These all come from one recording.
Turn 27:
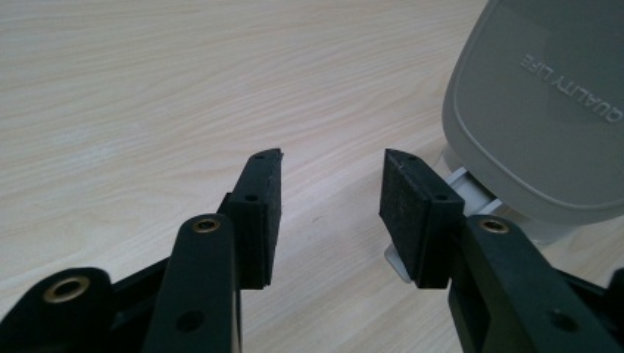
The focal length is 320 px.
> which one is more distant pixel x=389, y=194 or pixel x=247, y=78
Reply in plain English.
Pixel x=247, y=78 is the more distant one.
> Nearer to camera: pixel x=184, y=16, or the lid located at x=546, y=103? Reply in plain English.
Going with the lid located at x=546, y=103.
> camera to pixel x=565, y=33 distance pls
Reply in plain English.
That's 3.7 inches.
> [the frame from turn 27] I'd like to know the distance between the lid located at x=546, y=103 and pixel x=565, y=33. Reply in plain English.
Just about 0.8 inches.
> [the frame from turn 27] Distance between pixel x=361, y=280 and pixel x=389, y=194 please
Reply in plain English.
My estimate is 4.0 inches.
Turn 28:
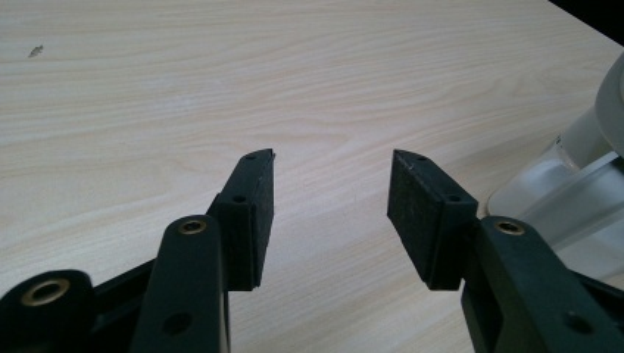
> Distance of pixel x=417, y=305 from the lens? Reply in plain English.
6.8 inches or so.
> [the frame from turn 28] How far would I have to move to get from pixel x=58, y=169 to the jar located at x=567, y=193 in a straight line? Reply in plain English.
Approximately 10.2 inches.
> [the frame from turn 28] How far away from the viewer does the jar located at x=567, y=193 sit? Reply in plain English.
5.3 inches, roughly.
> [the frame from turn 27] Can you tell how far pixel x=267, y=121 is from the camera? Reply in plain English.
Pixel x=267, y=121 sits about 10.9 inches away.
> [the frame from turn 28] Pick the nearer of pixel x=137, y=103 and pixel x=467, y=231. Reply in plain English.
That's pixel x=467, y=231.
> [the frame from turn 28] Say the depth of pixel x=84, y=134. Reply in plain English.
Maybe 7.8 inches.
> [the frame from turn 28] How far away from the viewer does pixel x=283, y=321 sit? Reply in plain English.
Looks like 6.2 inches.
